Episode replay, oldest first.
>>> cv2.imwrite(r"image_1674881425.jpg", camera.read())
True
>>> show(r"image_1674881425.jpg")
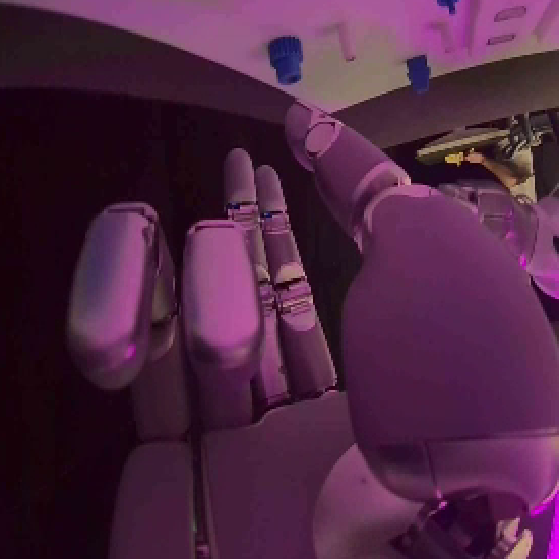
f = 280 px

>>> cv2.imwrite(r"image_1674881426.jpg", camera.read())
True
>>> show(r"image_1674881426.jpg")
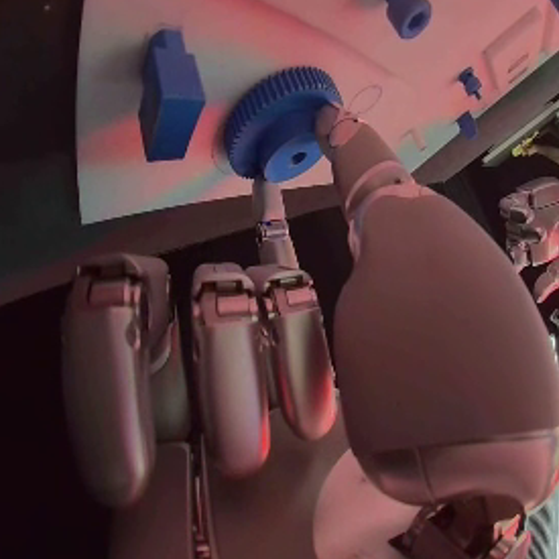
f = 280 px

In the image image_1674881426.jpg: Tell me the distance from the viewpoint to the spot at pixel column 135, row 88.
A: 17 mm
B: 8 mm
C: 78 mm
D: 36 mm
C
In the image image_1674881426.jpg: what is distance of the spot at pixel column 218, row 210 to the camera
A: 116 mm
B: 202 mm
B
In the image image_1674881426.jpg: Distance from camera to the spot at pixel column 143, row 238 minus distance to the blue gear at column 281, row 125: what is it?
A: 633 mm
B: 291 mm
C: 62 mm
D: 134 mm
C
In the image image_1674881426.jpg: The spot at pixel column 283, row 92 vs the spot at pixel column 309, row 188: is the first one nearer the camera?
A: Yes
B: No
A
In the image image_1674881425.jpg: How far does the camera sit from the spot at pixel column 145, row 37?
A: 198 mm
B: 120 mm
B
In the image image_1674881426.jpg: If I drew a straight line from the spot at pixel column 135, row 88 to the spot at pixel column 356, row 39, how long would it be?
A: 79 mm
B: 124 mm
A
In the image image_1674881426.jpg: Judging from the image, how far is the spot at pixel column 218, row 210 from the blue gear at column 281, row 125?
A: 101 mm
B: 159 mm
A
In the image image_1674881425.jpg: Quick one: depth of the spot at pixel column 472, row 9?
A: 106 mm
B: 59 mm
A
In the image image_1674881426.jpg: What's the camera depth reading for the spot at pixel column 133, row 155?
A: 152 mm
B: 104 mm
B
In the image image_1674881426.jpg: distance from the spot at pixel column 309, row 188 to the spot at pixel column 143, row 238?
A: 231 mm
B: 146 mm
B
